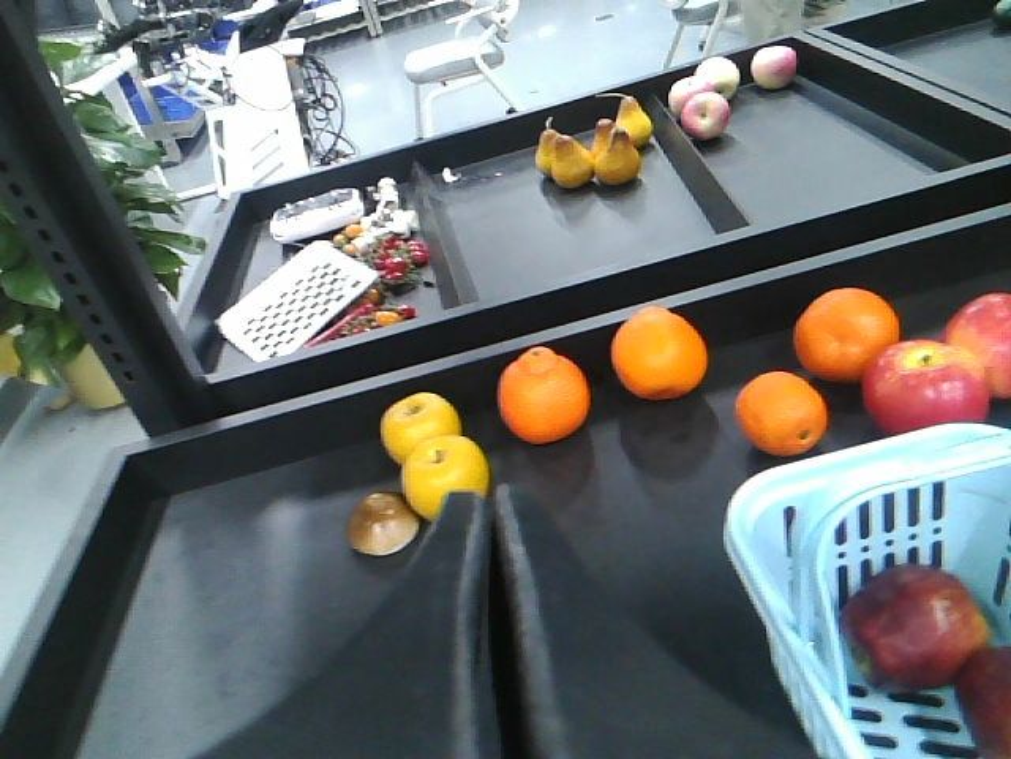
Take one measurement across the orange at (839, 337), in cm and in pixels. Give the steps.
Real size ≈ 9.3 cm
Opposite edges: (808, 370), (879, 296)
Size in the image = √((879 − 808)² + (370 − 296)²) = 103 px
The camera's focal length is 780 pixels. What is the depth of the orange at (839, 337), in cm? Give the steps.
Distance = focal length × real size ÷ size in the image = 780 × 9.3 ÷ 103 = 70.4 cm
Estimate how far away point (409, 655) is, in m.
0.076
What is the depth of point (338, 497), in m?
0.813
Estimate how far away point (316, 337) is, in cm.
107.0
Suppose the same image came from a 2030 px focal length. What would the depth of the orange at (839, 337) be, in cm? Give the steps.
Distance = focal length × real size ÷ size in the image = 2030 × 9.3 ÷ 103 = 183.3 cm
